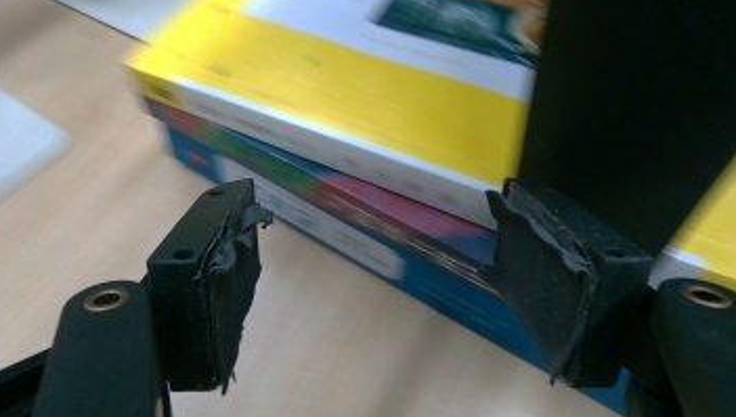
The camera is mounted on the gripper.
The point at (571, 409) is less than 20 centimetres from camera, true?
yes
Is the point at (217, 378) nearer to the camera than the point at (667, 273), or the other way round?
the point at (217, 378)
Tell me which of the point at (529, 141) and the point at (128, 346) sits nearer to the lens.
the point at (128, 346)
